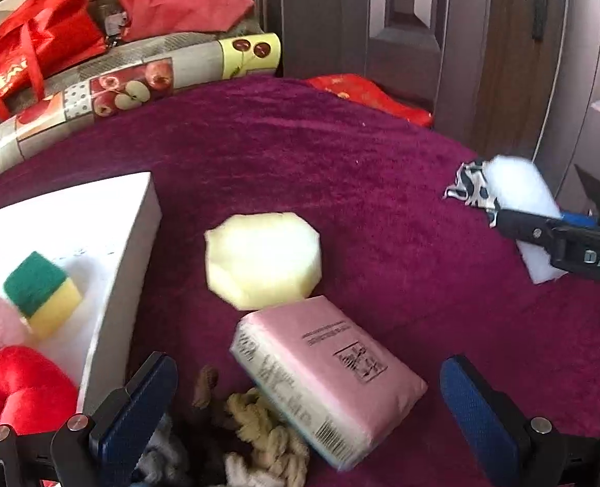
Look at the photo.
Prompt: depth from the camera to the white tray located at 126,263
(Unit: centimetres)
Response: 16.1

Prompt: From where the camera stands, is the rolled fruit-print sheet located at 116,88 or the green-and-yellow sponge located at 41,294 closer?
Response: green-and-yellow sponge

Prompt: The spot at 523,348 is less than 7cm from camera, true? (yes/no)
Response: No

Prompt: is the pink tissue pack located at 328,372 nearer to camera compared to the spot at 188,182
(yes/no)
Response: Yes

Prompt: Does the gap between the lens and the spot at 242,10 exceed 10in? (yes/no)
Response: Yes

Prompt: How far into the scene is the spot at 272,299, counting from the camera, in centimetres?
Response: 16.6

